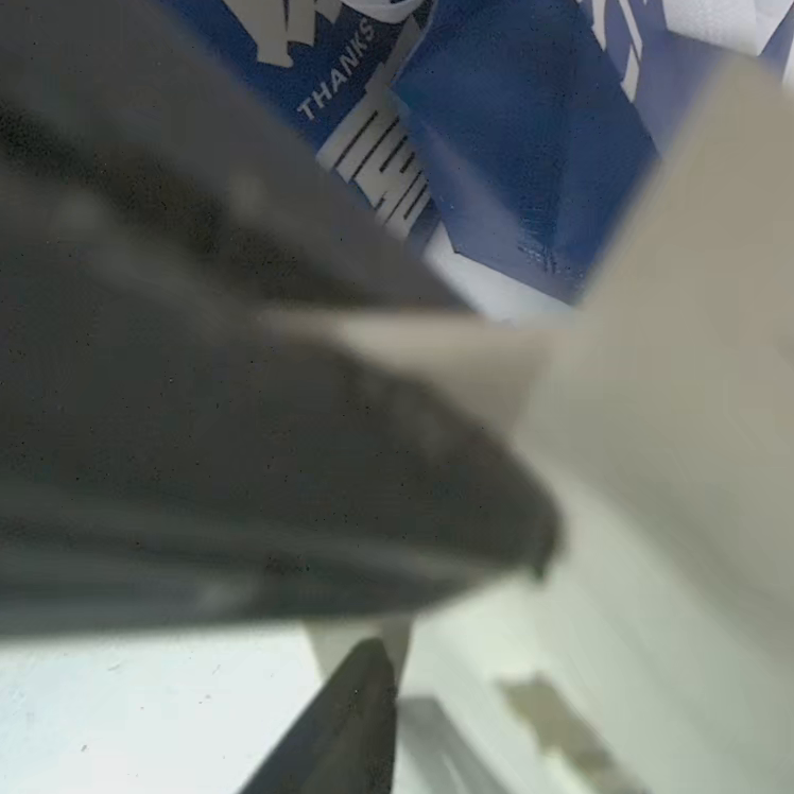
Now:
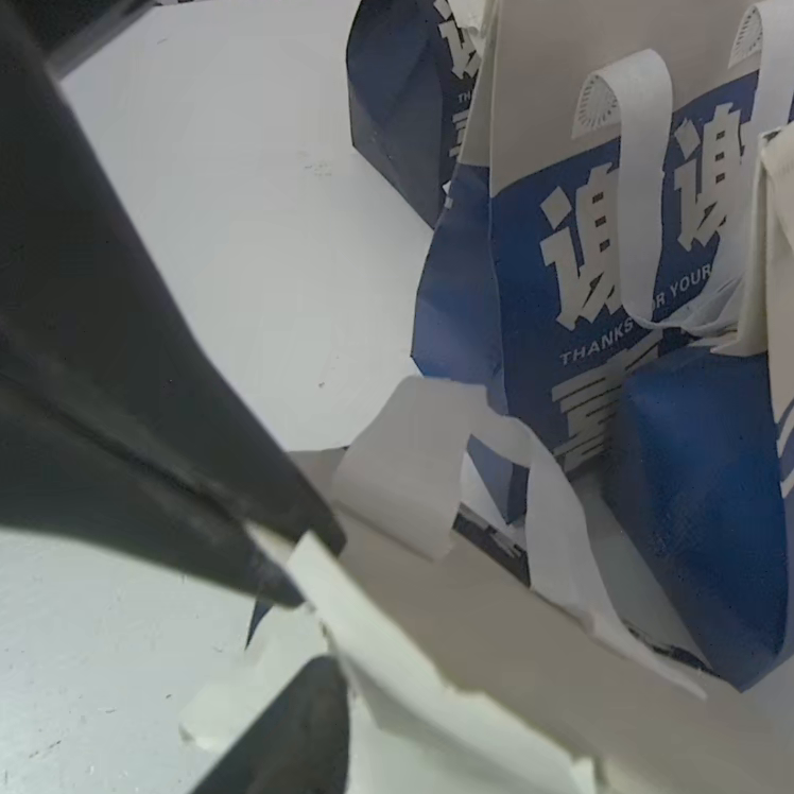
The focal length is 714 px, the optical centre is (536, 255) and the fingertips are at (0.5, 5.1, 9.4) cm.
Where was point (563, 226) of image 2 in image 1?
out of view
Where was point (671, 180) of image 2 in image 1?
out of view
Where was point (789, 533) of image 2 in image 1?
[656, 142]
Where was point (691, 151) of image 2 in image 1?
out of view
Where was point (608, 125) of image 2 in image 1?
out of view
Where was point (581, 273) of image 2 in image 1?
out of view
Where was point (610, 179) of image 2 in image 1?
out of view
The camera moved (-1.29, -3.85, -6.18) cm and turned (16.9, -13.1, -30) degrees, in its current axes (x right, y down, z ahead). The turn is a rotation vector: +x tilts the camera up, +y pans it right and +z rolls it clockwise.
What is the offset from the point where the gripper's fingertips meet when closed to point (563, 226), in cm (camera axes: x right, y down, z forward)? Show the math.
Match in image 1: out of view, so can't triangulate
Depth ≈ 26.9 cm
Right of the camera = (x - centre x) · depth / focal length = (563 - 536) · 26.9 / 714 = 1.0 cm
Down from the camera = (y - centre y) · depth / focal length = (226 - 255) · 26.9 / 714 = -1.1 cm
Offset = (right, down, depth) - fingertips = (1.0, -1.1, 26.9) - (0.5, 5.1, 9.4) = (0.5, -6.2, 17.5) cm
Between the fingers? no
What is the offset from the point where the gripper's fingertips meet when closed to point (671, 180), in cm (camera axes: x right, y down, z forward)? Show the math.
Match in image 1: out of view, so can't triangulate
Depth ≈ 29.5 cm
Right of the camera ≈ 5.6 cm
Down from the camera ≈ -2.9 cm
Offset = (right, down, depth) - fingertips = (5.6, -2.9, 29.5) - (0.5, 5.1, 9.4) = (5.1, -8.0, 20.1) cm
Between the fingers? no
